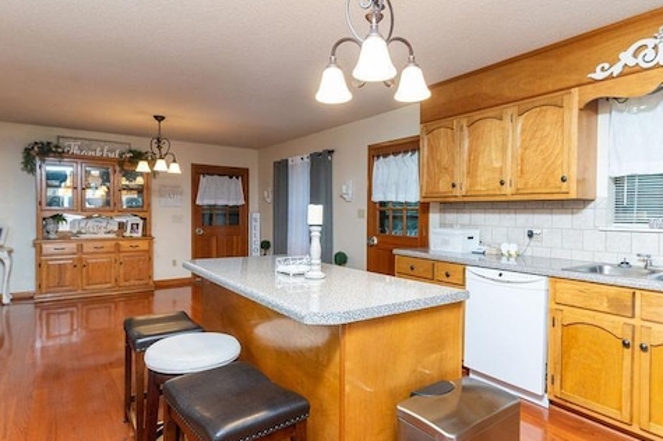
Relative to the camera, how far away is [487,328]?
2916mm

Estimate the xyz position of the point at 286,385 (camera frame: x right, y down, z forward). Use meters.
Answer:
(-0.19, 0.73, 1.83)

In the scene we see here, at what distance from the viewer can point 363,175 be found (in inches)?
197

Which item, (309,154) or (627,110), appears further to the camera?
(309,154)

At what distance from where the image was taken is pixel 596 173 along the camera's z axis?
2.83 meters

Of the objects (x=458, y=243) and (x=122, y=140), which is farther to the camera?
(x=122, y=140)

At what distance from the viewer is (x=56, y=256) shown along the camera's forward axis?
576 cm

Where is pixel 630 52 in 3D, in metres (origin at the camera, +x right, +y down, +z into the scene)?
(1.80, -1.01, 2.35)

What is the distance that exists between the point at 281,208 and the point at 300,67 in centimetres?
351

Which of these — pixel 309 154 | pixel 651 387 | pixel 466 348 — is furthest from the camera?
pixel 309 154

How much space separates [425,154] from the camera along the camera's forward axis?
152 inches

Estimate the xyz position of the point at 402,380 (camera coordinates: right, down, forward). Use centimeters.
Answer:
(29, 63, 161)

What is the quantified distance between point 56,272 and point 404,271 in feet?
15.6

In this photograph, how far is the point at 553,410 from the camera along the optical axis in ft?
8.41

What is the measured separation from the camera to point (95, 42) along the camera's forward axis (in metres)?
2.93

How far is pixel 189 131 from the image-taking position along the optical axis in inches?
240

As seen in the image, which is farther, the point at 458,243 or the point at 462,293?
the point at 458,243

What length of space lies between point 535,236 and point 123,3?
322 cm

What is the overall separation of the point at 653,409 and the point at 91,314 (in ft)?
17.8

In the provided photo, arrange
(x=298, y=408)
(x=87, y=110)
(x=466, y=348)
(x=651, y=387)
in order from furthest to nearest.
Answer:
(x=87, y=110) → (x=466, y=348) → (x=651, y=387) → (x=298, y=408)

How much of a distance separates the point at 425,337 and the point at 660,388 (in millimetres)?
1471

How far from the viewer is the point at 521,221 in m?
3.34

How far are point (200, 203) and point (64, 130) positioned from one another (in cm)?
212
